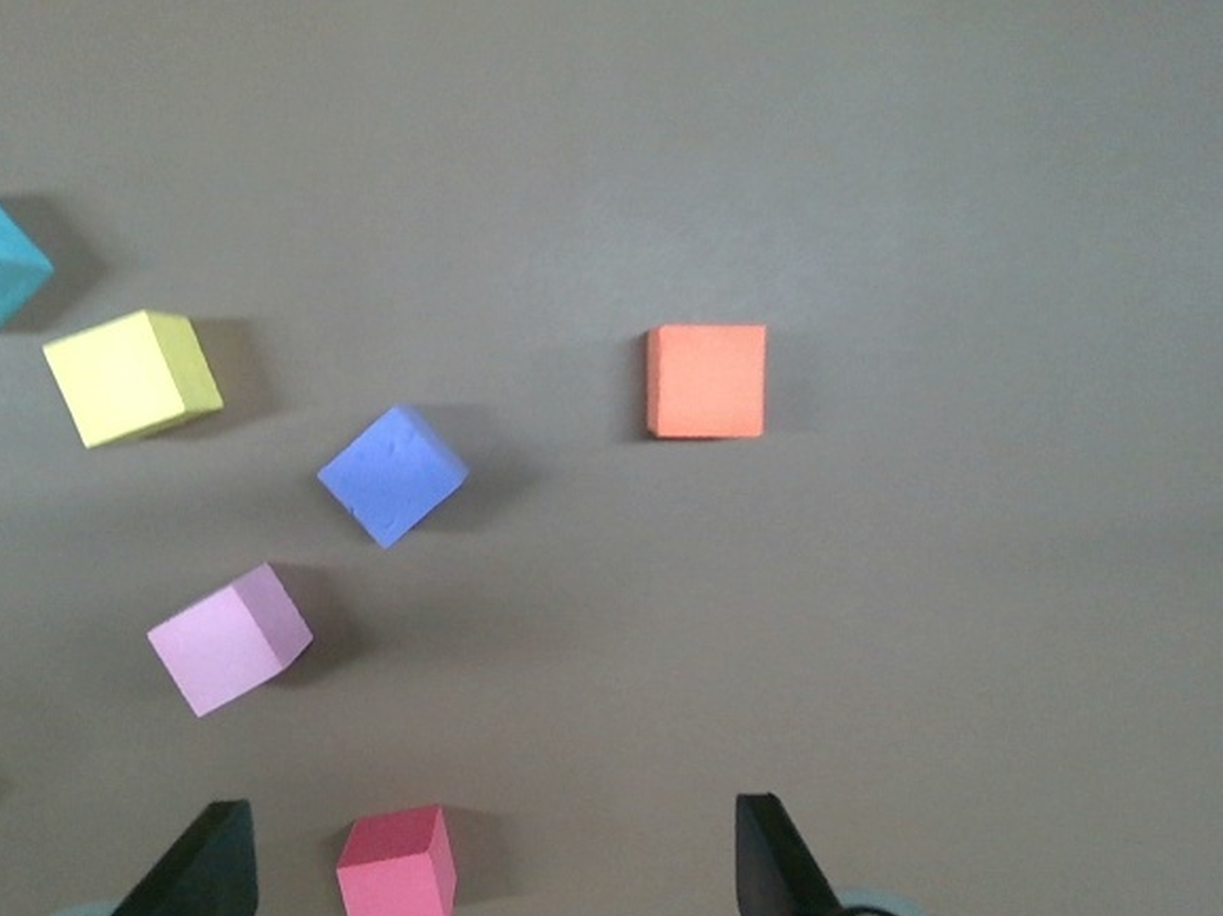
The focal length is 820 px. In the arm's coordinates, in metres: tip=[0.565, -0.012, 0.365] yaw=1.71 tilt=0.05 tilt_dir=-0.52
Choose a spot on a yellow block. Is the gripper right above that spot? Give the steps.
Yellow block: at (134, 377)
Going straight down, the gripper lands at: (544, 513)
Gap right in the picture: about -0.230 m
Gap up in the picture: about 0.091 m
Picture right, in the arm's axes = (cos(yaw), sin(yaw)) = (cos(1.71), sin(1.71)) = (-0.139, 0.990)
Picture up, in the arm's axes = (-sin(yaw), cos(yaw)) = (-0.990, -0.139)
Move = gap right * picture right + gap up * picture up = -0.230 * (-0.139, 0.990) + 0.091 * (-0.990, -0.139) = (-0.058, -0.240) m
New position = tip + move = (0.565, -0.012) + (-0.058, -0.240) = (0.507, -0.252) m
Distance to move = sqrt((-0.058)^2 + (-0.240)^2) = 0.247 m
Lined up (within 0.02 m)? 0.247 >= 0.02, so no
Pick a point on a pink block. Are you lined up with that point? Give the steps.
Pink block: at (242, 633)
Going straight down, the gripper lands at: (544, 513)
Gap right in the picture: about -0.177 m
Gap up in the picture: about -0.059 m
Picture right, in the arm's axes = (cos(yaw), sin(yaw)) = (cos(1.71), sin(1.71)) = (-0.139, 0.990)
Picture up, in the arm's axes = (-sin(yaw), cos(yaw)) = (-0.990, -0.139)
Move = gap right * picture right + gap up * picture up = -0.177 * (-0.139, 0.990) + (-0.059) * (-0.990, -0.139) = (0.083, -0.167) m
New position = tip + move = (0.565, -0.012) + (0.083, -0.167) = (0.648, -0.179) m
Distance to move = sqrt(0.083^2 + (-0.167)^2) = 0.186 m
Lined up (within 0.02 m)? 0.186 >= 0.02, so no
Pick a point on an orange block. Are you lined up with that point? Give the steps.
Orange block: at (707, 369)
Going straight down, the gripper lands at: (544, 513)
Gap right in the picture: about 0.094 m
Gap up in the picture: about 0.091 m
Picture right, in the arm's axes = (cos(yaw), sin(yaw)) = (cos(1.71), sin(1.71)) = (-0.139, 0.990)
Picture up, in the arm's axes = (-sin(yaw), cos(yaw)) = (-0.990, -0.139)
Move = gap right * picture right + gap up * picture up = 0.094 * (-0.139, 0.990) + 0.091 * (-0.990, -0.139) = (-0.103, 0.080) m
New position = tip + move = (0.565, -0.012) + (-0.103, 0.080) = (0.462, 0.068) m
Distance to move = sqrt((-0.103)^2 + 0.080^2) = 0.130 m
Lined up (within 0.02 m)? 0.130 >= 0.02, so no
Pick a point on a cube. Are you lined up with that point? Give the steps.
Cube: at (398, 874)
Going straight down, the gripper lands at: (544, 513)
Gap right in the picture: about -0.092 m
Gap up in the picture: about -0.218 m
Picture right, in the arm's axes = (cos(yaw), sin(yaw)) = (cos(1.71), sin(1.71)) = (-0.139, 0.990)
Picture up, in the arm's axes = (-sin(yaw), cos(yaw)) = (-0.990, -0.139)
Move = gap right * picture right + gap up * picture up = -0.092 * (-0.139, 0.990) + (-0.218) * (-0.990, -0.139) = (0.229, -0.061) m
New position = tip + move = (0.565, -0.012) + (0.229, -0.061) = (0.794, -0.073) m
Distance to move = sqrt(0.229^2 + (-0.061)^2) = 0.237 m
Lined up (within 0.02 m)? 0.237 >= 0.02, so no
